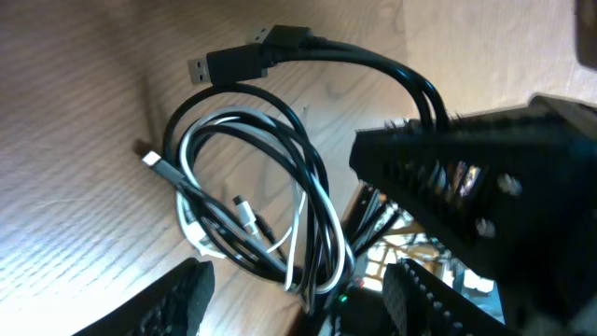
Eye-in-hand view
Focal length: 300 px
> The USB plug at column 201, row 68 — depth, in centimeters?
14.2cm
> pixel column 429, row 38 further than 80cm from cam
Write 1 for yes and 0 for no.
0
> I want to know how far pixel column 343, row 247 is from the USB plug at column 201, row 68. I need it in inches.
4.3in
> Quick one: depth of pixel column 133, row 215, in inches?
6.9in
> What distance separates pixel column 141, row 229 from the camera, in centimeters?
18.1cm
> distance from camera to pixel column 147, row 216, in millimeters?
184mm
